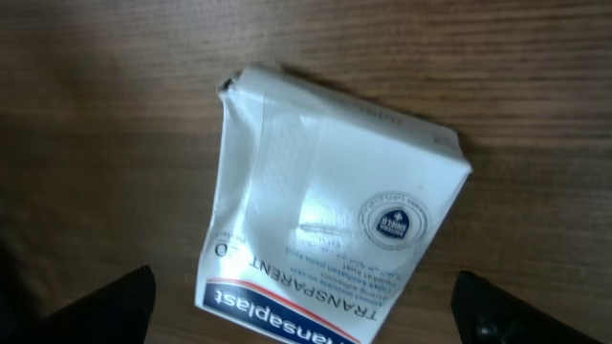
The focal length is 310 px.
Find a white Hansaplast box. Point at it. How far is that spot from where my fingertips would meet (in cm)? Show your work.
Where the fingertips would meet: pixel (302, 284), depth ≈ 9.5 cm
White Hansaplast box: pixel (342, 172), depth ≈ 9.9 cm
Forward = object depth - fingertip depth = 9.9 - 9.5 = 0.4 cm
Right of the fingertips ≈ 1.3 cm
Down from the fingertips ≈ -3.4 cm
Total distance = √(forward² + right² + down²) = √(0.4² + 1.3² + (-3.4)²) = 3.7 cm
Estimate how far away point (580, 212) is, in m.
0.104
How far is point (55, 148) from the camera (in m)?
0.156
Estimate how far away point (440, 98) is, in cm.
10.2
